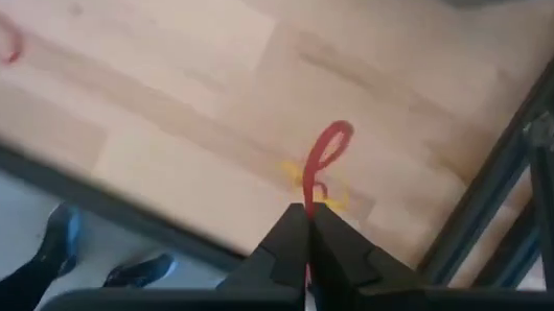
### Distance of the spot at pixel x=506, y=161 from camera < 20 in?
yes

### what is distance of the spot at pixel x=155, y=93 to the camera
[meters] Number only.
0.277

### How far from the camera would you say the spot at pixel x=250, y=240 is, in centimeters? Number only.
30.3

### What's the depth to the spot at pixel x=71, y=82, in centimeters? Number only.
27.5

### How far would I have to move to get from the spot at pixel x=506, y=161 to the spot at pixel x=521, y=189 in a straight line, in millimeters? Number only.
37

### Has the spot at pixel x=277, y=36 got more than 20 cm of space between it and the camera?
yes

